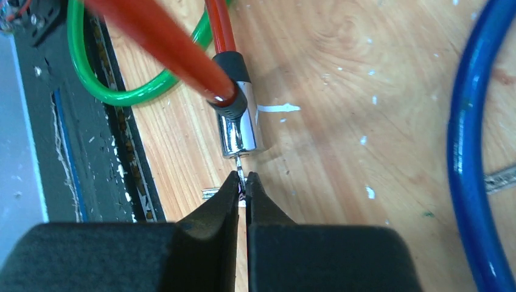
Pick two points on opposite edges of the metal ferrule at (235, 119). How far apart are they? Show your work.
Physical size ≈ 2.2 cm
Endpoints: (217, 122), (257, 116)
Size in the image = √((257 − 217)² + (122 − 116)²) = 40 px
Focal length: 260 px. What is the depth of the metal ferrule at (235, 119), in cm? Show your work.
Depth = focal length × physical size ÷ size in the image = 260 × 2.2 ÷ 40 = 14.3 cm
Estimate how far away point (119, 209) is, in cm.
21.7
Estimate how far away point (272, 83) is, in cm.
15.8
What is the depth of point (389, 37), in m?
0.130
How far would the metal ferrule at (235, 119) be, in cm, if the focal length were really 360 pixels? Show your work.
Depth = focal length × physical size ÷ size in the image = 360 × 2.2 ÷ 40 = 19.8 cm
